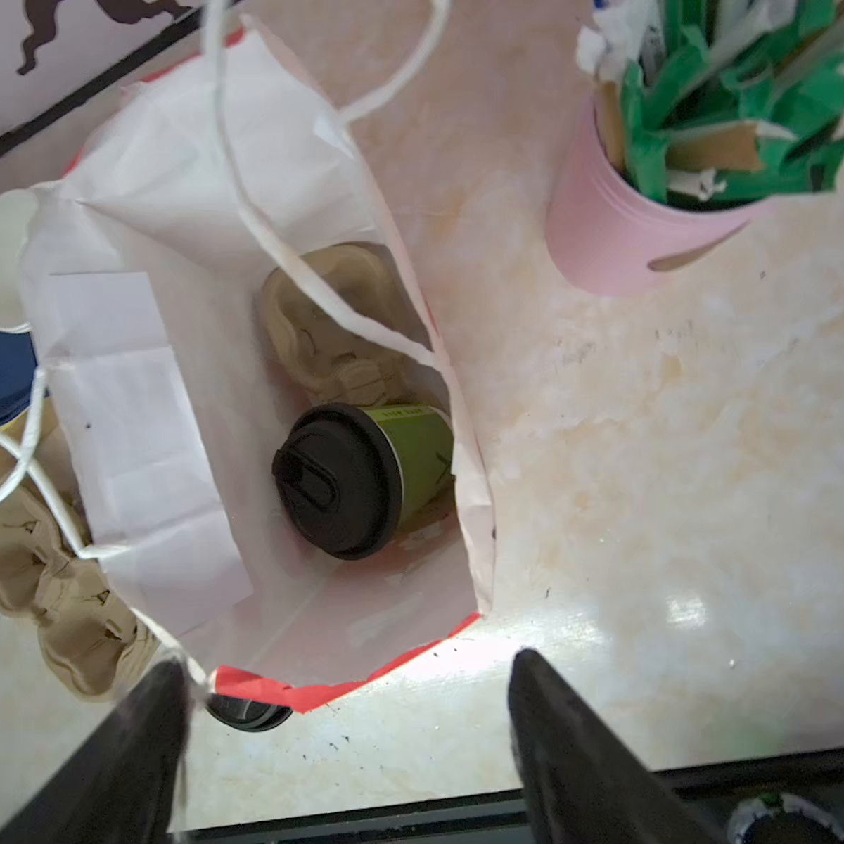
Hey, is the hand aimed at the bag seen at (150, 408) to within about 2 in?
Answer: No.
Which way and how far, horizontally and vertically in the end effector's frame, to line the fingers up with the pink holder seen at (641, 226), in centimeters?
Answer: Right by 14.9 cm / up by 5.3 cm.
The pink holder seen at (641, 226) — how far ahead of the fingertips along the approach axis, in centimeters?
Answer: 18.7 cm.
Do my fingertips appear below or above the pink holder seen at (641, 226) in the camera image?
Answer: Below.
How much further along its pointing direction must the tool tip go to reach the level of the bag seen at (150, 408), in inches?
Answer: 5.1 in.
